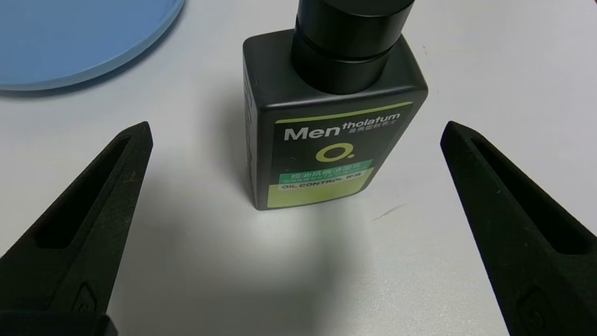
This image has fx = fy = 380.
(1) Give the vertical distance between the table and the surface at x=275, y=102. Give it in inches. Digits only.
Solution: 4.0
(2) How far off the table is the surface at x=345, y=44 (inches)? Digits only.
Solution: 4.9
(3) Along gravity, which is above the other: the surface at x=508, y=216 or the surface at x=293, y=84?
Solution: surface at x=508, y=216
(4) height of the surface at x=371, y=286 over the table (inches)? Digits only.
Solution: 0.0
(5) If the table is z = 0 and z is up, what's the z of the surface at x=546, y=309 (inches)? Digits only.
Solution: 5.0
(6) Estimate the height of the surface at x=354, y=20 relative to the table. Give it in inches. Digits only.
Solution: 5.3
